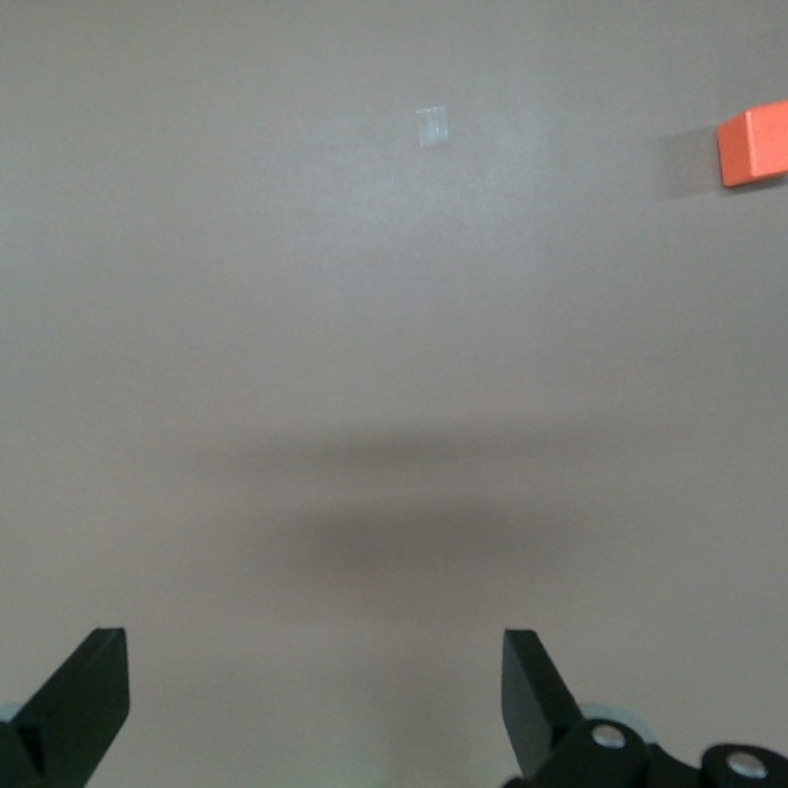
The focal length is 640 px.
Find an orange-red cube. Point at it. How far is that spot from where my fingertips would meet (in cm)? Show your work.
Where the fingertips would meet: pixel (318, 642), depth ≈ 16.4 cm
Orange-red cube: pixel (769, 140), depth ≈ 46.6 cm
Ahead = object depth − fingertip depth = 46.6 − 16.4 = 30.2 cm
Right of the fingertips ≈ 31.4 cm
Down from the fingertips ≈ -25.6 cm
Straight-line distance = √(ahead² + right² + down²) = √(30.2² + 31.4² + (-25.6)²) = 50.5 cm
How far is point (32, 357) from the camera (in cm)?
59.6
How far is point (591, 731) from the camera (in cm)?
10.6
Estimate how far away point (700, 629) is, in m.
0.580
